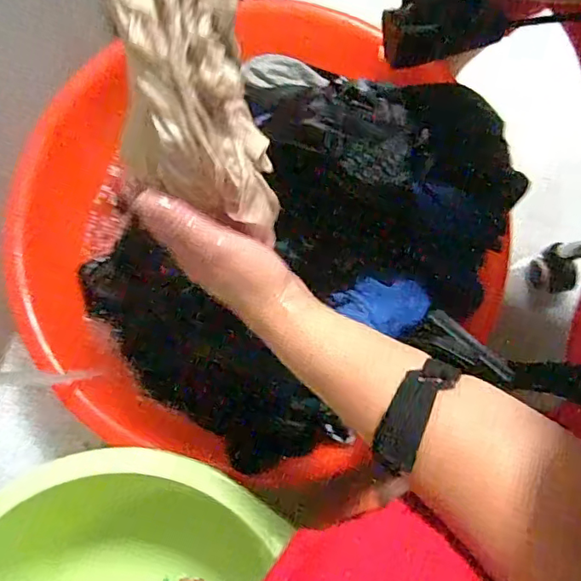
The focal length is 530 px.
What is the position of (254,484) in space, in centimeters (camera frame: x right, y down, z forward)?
(-3.2, 17.3, 49.7)

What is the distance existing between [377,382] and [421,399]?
2.6 centimetres

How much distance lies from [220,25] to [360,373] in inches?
8.30

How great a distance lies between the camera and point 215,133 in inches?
12.12

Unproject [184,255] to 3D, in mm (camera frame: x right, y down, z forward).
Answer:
(-68, -23, 348)

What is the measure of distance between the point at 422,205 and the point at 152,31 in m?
0.33

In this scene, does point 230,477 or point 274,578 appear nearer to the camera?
point 274,578

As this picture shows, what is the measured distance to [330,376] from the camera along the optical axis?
32.2 centimetres

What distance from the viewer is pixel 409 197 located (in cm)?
52.8

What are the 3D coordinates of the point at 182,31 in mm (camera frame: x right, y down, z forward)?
(-58, -138, 279)

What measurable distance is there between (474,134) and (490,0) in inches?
9.83

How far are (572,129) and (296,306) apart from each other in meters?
0.55

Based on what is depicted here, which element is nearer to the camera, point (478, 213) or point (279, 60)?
point (478, 213)

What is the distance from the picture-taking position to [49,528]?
648mm

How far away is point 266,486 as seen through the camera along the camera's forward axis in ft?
1.62

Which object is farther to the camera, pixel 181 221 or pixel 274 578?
pixel 181 221

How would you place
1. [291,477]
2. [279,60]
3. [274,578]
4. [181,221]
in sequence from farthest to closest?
[279,60]
[291,477]
[181,221]
[274,578]

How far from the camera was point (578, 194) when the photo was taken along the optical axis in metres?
0.69

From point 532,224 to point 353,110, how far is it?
335 mm

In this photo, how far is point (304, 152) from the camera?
514mm

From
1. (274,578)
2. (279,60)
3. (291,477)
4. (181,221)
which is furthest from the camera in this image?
(279,60)

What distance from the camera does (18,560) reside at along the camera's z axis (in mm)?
625

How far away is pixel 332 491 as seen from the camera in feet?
1.58
